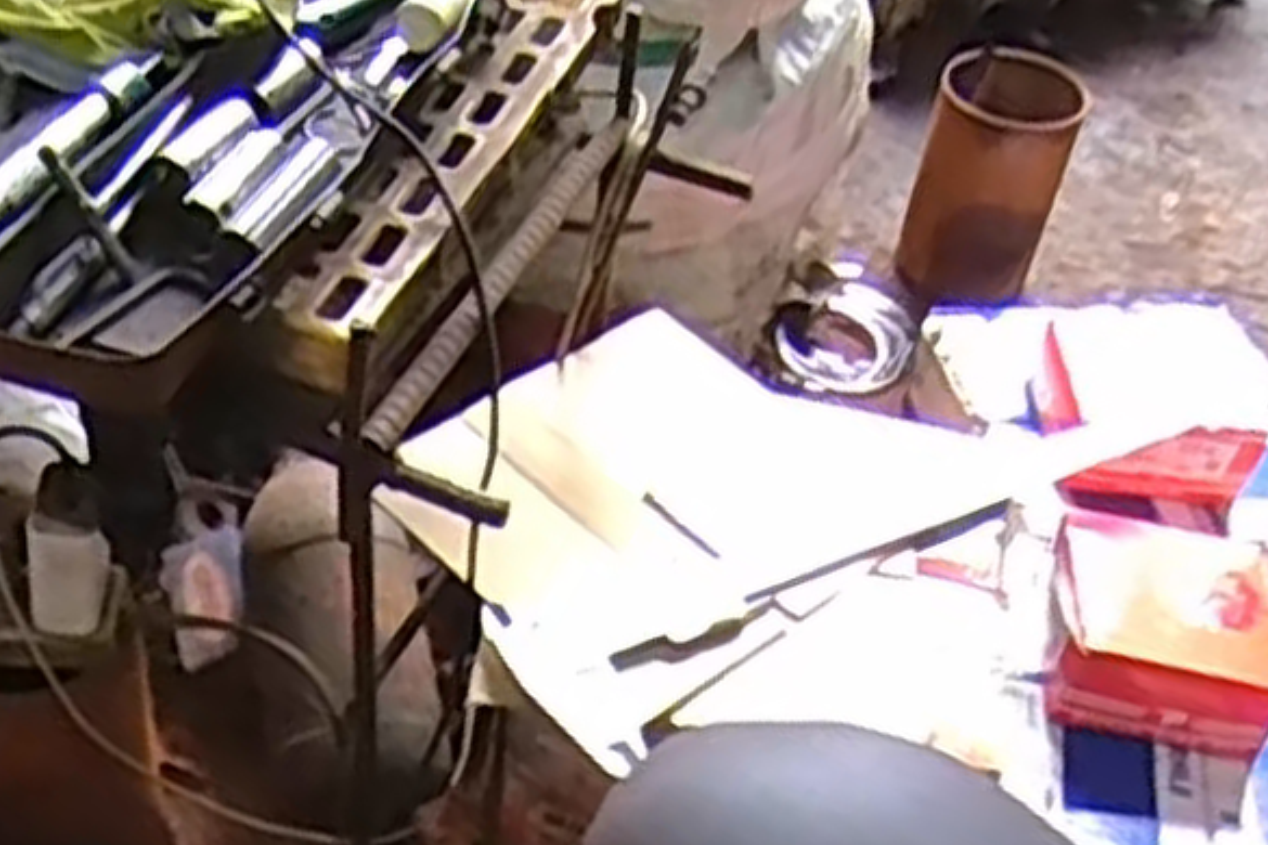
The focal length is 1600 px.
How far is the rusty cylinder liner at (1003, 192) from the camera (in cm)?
120.7
